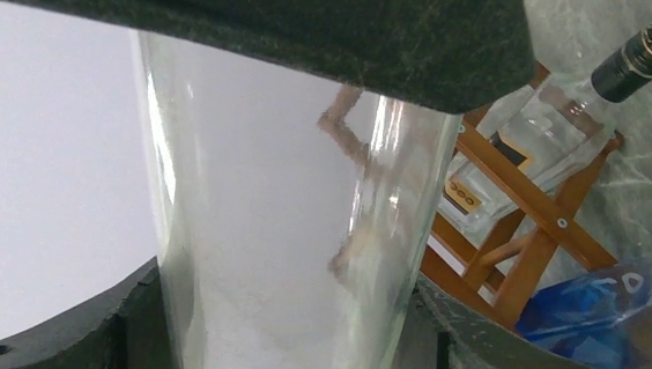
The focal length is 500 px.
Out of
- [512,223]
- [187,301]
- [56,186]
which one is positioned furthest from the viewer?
[56,186]

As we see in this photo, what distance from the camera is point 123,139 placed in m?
0.632

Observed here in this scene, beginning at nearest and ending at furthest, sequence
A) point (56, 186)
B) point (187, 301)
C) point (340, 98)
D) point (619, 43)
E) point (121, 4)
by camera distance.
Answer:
point (121, 4)
point (340, 98)
point (187, 301)
point (619, 43)
point (56, 186)

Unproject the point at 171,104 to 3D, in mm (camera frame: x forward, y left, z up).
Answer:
(83, 26, 13)

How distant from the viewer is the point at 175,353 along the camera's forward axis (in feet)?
0.383

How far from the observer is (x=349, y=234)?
96 millimetres

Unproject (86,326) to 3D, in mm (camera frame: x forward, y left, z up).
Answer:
(88, 43, -26)

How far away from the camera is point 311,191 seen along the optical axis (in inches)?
3.58

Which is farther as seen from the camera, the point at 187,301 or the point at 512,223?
the point at 512,223

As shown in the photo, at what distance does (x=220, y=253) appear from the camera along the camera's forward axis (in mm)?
97

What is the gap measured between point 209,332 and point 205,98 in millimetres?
53

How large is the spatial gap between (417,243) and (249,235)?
0.034 m

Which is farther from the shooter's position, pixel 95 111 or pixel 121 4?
pixel 95 111

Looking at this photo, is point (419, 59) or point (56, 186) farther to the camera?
point (56, 186)

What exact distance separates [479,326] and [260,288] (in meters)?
0.043

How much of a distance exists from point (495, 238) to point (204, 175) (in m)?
0.446

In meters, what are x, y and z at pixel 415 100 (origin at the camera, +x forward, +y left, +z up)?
(0.067, -0.012, 0.011)

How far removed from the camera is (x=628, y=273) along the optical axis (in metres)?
0.323

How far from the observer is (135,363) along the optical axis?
100 mm

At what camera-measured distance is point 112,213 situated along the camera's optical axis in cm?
60.5

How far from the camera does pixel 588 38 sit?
0.473 meters

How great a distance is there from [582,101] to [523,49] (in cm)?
34.4

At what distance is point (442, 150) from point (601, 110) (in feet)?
1.127
